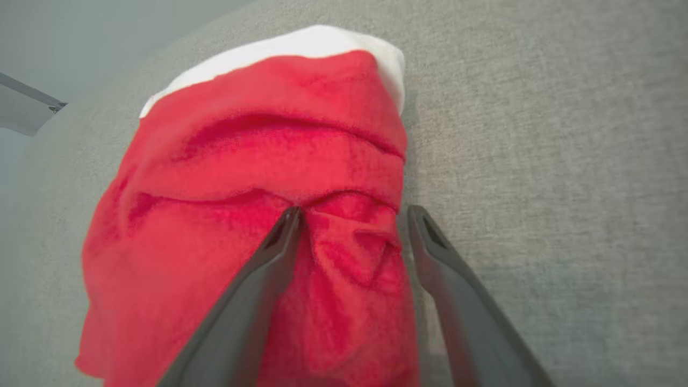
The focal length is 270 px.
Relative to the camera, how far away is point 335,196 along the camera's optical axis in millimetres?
95

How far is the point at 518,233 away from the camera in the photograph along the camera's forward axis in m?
0.10

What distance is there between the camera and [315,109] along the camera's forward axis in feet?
0.30

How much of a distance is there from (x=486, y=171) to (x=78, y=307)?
26.5cm

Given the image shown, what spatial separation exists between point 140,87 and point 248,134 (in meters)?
0.22

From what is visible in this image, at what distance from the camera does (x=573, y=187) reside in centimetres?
9.3

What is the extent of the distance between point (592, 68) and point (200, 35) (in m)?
0.29

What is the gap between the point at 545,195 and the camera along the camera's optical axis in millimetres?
96

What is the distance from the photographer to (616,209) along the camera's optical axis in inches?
3.42

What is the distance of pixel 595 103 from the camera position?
0.10m

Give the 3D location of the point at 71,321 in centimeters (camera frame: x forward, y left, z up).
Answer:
(17.4, 18.9, -8.9)

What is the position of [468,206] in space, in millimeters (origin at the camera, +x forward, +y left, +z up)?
(104, -49, -5)

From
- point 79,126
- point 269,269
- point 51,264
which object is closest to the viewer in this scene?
point 269,269

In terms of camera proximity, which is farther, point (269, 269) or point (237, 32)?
point (237, 32)

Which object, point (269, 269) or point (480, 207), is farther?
point (480, 207)

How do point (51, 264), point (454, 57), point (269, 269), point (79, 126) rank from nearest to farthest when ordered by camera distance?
point (269, 269), point (454, 57), point (51, 264), point (79, 126)

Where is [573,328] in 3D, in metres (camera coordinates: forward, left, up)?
(0.082, -0.074, -0.043)

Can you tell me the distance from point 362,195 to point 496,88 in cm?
7.9

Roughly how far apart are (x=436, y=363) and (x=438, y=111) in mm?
102

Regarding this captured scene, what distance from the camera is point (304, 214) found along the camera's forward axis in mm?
99

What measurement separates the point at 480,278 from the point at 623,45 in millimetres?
113

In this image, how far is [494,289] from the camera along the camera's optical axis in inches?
3.65

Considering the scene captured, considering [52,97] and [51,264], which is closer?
[51,264]
